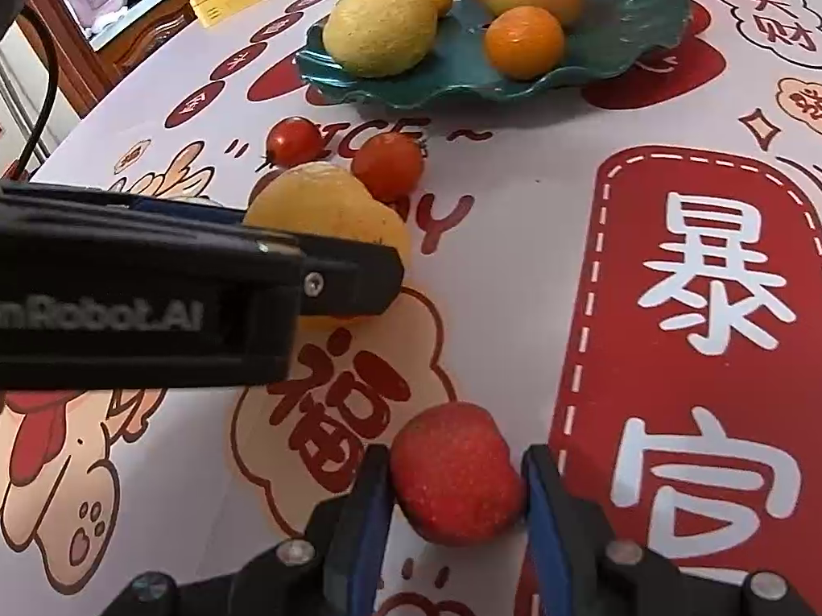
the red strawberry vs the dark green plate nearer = the red strawberry
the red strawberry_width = 1.1 in
